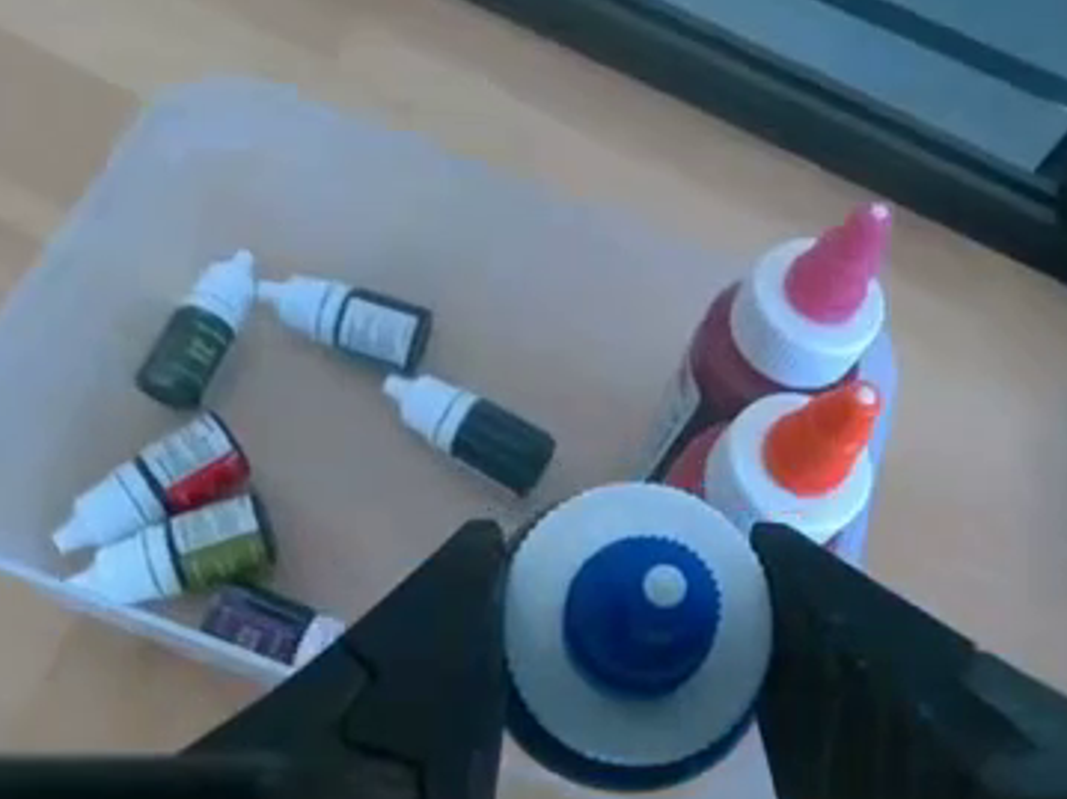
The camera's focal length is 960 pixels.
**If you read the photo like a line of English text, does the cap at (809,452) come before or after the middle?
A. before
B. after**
B. after

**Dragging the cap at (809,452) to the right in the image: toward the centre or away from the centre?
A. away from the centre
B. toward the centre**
A. away from the centre

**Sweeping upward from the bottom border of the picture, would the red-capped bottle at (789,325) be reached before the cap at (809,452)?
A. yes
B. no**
B. no

